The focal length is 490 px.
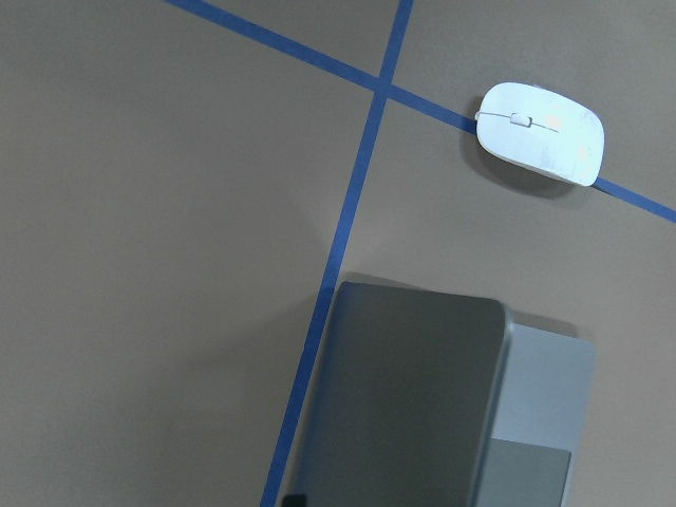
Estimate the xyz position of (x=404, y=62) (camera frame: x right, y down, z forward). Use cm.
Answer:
(4.6, -13.4, 34.1)

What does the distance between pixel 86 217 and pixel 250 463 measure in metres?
0.18

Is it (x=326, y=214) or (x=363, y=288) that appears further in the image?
(x=326, y=214)

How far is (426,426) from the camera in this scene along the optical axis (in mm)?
204

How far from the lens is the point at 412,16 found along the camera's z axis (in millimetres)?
343

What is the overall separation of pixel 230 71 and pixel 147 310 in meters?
0.15

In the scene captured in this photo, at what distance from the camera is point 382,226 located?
1.102 feet

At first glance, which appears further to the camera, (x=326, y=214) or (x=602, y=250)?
(x=602, y=250)

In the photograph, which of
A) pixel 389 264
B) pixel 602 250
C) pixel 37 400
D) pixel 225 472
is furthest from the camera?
pixel 602 250

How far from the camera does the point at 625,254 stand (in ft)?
1.31

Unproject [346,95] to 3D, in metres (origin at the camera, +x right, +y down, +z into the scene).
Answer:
(0.006, -0.107, 0.328)

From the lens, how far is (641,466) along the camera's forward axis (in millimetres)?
401

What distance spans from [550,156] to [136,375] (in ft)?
1.01

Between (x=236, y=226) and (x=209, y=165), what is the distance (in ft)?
0.13

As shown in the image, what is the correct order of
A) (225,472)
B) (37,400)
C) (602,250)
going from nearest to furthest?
(37,400) → (225,472) → (602,250)

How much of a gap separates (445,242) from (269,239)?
12.6 cm

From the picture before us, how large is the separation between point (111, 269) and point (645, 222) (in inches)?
15.99

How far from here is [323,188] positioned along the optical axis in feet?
1.06

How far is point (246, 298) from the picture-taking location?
1.006 feet

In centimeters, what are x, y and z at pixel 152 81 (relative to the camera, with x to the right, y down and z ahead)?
(-10.9, -10.3, 28.9)

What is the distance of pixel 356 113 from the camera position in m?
0.33

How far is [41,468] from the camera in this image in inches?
10.69

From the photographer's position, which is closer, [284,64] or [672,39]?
[284,64]
